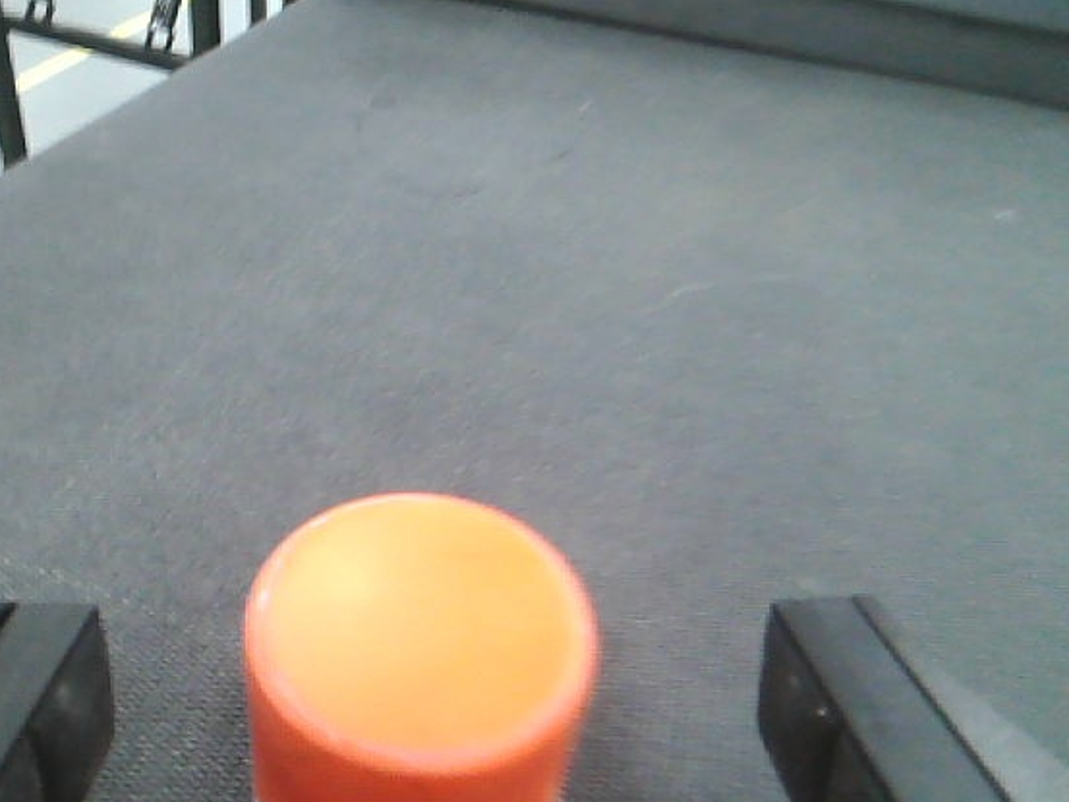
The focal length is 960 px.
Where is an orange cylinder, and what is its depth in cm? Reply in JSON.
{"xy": [422, 630], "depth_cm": 10.7}
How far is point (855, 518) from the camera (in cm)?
25.1
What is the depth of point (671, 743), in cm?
19.2
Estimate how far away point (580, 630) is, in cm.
10.9
